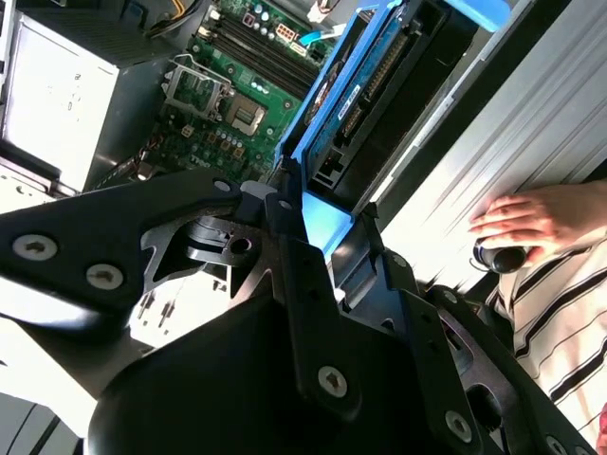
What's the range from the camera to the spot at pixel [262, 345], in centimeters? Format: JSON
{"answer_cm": 7.2}
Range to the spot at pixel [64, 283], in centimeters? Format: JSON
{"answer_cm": 6.1}
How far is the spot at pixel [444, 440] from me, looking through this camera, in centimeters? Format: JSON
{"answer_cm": 6.5}
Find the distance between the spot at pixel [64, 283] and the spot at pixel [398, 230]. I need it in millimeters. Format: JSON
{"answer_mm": 508}
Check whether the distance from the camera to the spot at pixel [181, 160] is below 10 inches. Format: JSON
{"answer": false}
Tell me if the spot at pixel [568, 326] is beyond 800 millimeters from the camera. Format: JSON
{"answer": false}
